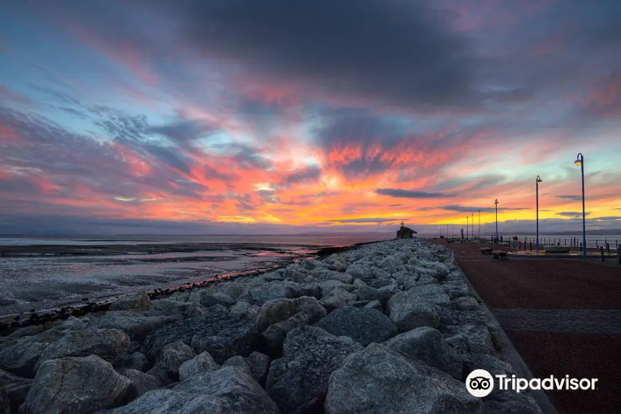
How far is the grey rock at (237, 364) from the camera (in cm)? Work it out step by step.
Edges: (221, 366), (251, 373)
True size ≈ 31.7 cm
Size in the image = √((251 - 221)² + (373 - 366)²) = 31 px
Focal length ≈ 330 px
Distance from the camera = focal length × true size / size in the image = 330 × 31.7 / 31 = 337.5 cm
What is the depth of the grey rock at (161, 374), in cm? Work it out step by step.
Edges: (151, 367), (169, 385)
True size ≈ 26.9 cm
Size in the image = √((169 - 151)² + (385 - 367)²) = 25 px
Distance from the camera = focal length × true size / size in the image = 330 × 26.9 / 25 = 355.1 cm
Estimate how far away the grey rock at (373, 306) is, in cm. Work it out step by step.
Edges: (363, 306), (383, 310)
True size ≈ 32.6 cm
Size in the image = √((383 - 363)² + (310 - 306)²) = 20 px
Distance from the camera = focal length × true size / size in the image = 330 × 32.6 / 20 = 537.9 cm
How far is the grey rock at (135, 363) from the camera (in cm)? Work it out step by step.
Edges: (117, 361), (150, 364)
True size ≈ 40.4 cm
Size in the image = √((150 - 117)² + (364 - 361)²) = 33 px
Distance from the camera = focal length × true size / size in the image = 330 × 40.4 / 33 = 404.0 cm
